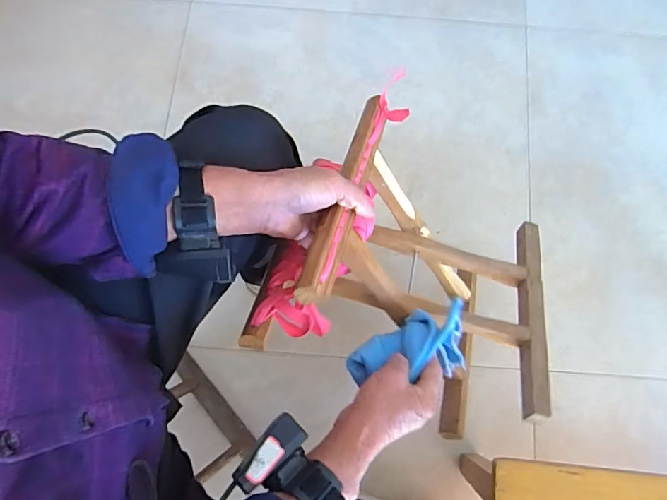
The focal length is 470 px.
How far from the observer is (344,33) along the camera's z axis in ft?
3.612

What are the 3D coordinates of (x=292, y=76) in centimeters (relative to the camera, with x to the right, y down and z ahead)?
(-9.1, -39.4, 107.0)

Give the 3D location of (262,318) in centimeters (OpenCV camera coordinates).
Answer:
(-7.9, 7.8, 53.5)

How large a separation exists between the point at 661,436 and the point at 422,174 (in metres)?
0.693

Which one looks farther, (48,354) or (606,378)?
(606,378)

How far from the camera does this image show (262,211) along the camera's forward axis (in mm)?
453

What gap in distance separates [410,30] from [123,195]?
0.921 meters

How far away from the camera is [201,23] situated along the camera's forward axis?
1125mm

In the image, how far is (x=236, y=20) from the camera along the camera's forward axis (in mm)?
1131

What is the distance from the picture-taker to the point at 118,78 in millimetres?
1070

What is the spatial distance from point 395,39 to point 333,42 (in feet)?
0.475

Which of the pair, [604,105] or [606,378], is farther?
[604,105]

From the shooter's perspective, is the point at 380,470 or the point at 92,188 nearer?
the point at 92,188

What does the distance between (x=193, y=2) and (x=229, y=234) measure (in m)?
0.913

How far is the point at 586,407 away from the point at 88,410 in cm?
85.1

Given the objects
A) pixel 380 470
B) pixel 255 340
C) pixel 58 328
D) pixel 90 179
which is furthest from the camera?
pixel 380 470

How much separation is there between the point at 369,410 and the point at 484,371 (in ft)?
1.693

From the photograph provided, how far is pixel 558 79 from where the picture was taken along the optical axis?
105.6 centimetres

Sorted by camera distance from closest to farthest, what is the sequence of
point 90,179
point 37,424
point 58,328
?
1. point 37,424
2. point 58,328
3. point 90,179

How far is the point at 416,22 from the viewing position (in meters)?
1.109

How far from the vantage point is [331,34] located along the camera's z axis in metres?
1.099

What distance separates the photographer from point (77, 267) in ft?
1.446

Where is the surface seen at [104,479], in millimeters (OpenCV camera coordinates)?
(-159, 161, 343)
